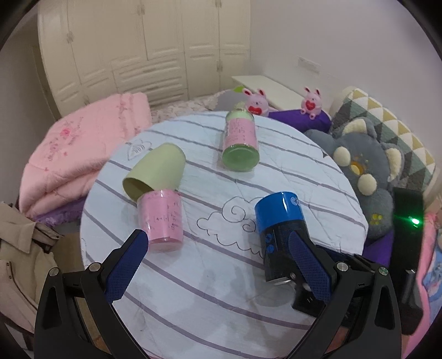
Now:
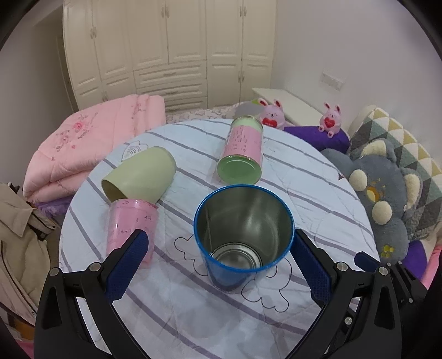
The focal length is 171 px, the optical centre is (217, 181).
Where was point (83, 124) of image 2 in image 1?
[70, 130]
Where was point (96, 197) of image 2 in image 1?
[112, 197]
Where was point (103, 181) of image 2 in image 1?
[125, 179]
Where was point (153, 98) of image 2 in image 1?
[136, 95]
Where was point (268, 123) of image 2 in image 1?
[253, 110]
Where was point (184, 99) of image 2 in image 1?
[166, 93]
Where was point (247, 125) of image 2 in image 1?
[242, 117]
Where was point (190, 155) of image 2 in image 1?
[193, 148]
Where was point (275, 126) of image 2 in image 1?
[260, 113]
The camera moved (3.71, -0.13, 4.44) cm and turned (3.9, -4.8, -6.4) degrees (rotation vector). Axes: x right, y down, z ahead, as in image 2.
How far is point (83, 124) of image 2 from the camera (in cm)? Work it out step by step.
Same point in image 1: (70, 130)
Lens distortion: too large to triangulate
Depth by eye ≈ 84.3 cm
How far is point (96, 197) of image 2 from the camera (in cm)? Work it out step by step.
Same point in image 1: (112, 197)
Lens distortion: too large to triangulate
Depth by eye ≈ 24.9 cm
